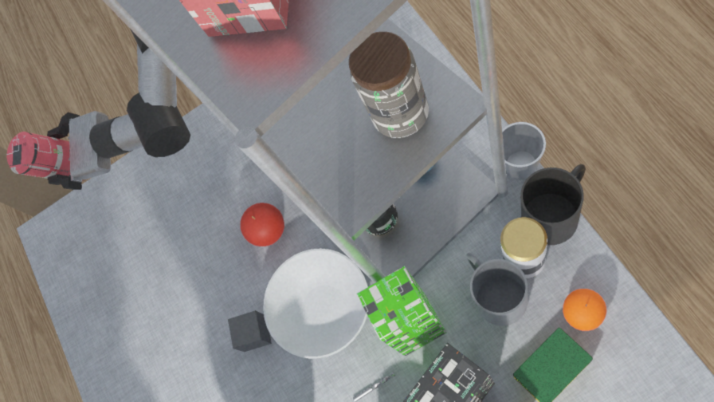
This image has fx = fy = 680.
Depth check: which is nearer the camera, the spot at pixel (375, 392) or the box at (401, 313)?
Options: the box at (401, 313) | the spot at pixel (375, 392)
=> the box at (401, 313)
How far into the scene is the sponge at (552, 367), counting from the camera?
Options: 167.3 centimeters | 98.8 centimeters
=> 98.8 centimeters
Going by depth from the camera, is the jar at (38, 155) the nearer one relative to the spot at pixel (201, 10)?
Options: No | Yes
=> No
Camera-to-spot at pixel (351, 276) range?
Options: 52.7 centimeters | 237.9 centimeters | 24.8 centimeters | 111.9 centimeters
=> 111.9 centimeters
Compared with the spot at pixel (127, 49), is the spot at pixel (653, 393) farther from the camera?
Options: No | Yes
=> No
